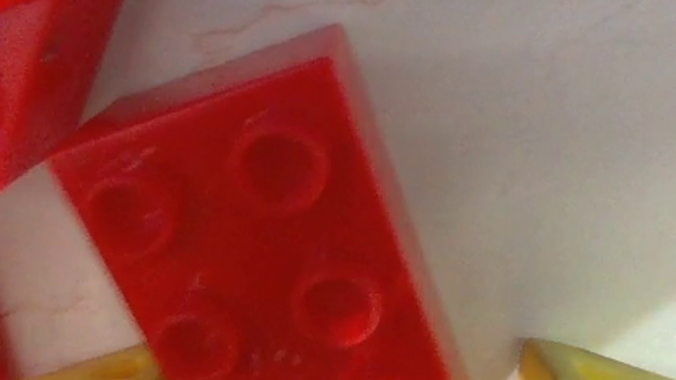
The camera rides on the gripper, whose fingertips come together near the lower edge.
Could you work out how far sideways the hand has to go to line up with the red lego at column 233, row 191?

That's 1.3 cm left.

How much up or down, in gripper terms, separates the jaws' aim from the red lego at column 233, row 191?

3.8 cm up in the wrist view.

